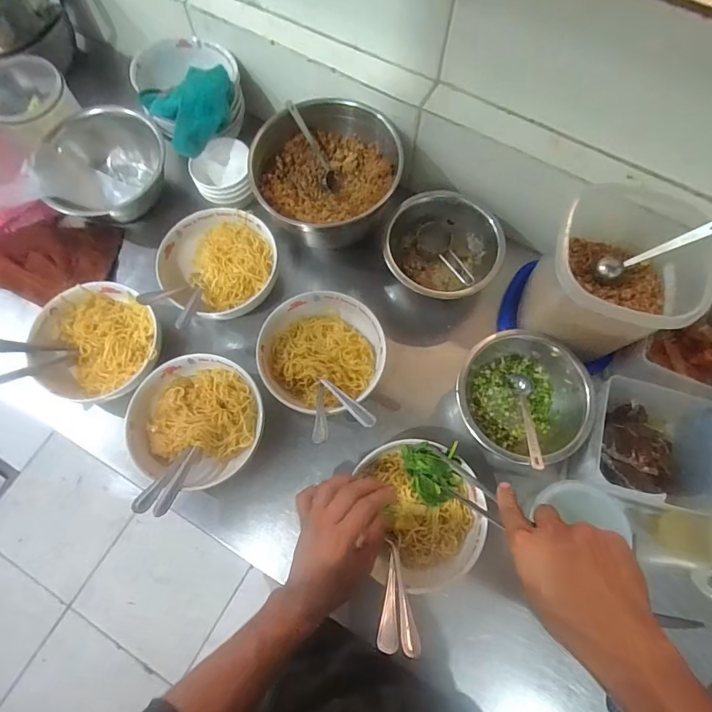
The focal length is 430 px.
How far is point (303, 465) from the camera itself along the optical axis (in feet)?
1.96

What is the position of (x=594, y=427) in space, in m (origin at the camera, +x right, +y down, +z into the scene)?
(0.292, 0.088, 0.531)

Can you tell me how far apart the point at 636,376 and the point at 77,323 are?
784 millimetres

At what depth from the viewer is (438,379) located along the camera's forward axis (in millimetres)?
622

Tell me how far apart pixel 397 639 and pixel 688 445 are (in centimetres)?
44.4

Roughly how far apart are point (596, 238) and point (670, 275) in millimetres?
99

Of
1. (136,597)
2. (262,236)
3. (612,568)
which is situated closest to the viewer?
(612,568)

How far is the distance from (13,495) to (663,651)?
192.2 cm

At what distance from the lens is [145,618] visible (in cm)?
137.1

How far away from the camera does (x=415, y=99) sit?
59.2cm

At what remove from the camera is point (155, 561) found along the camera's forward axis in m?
1.39

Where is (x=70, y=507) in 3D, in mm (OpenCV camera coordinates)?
(-997, 529, 1515)

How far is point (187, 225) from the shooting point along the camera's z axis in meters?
0.65

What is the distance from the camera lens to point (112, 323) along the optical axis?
2.015ft

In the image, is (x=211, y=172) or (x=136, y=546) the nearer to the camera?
(x=211, y=172)

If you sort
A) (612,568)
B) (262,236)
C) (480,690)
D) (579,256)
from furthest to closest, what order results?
(262,236) > (579,256) > (480,690) > (612,568)

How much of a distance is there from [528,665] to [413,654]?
18.6cm

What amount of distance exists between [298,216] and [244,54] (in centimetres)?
28.0

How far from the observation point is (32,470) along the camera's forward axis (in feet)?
5.05

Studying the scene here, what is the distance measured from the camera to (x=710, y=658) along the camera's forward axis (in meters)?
0.51

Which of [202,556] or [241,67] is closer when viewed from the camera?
[241,67]

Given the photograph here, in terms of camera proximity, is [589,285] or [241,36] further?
[241,36]

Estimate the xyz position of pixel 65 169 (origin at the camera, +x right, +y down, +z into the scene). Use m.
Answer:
(-0.453, -0.292, 0.678)
